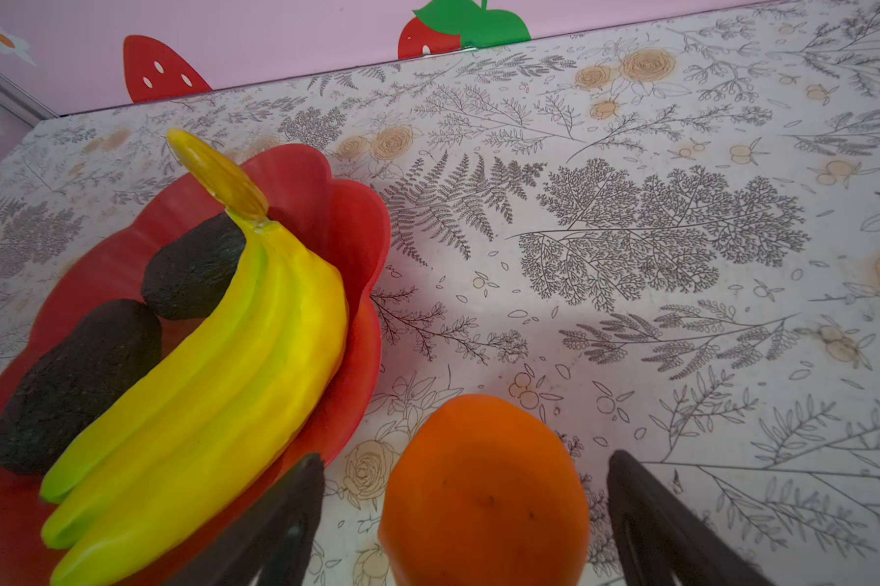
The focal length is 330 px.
(1) If a wiper moved leftward across the whole photo, which would it pass later, the orange at [486, 507] or the avocado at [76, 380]?
Solution: The avocado.
(2) If the avocado started tipping sideways toward the orange at [486, 507], which side of the avocado, left or right as the camera sees it, would need a brace?
Solution: Right.
(3) A robot ignoring depth compares the image sizes of the avocado and the orange at [486, 507]. Would it overestimate or underestimate the true size of the avocado relative to the orange at [486, 507]?
Solution: Underestimate.
(4) In a depth map where nearer surfaces are rendered brighter, which of the orange at [486, 507] or the avocado would appear brighter?
Solution: The orange.
